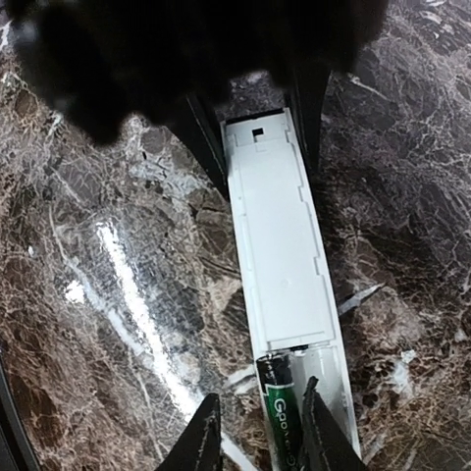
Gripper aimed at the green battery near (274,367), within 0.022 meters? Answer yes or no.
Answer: yes
